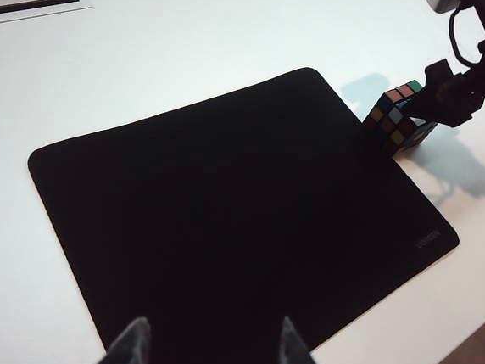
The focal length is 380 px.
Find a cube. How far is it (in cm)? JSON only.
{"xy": [398, 132], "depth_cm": 45.1}
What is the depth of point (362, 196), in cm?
43.3
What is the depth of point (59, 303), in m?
0.32
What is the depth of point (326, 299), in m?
0.36
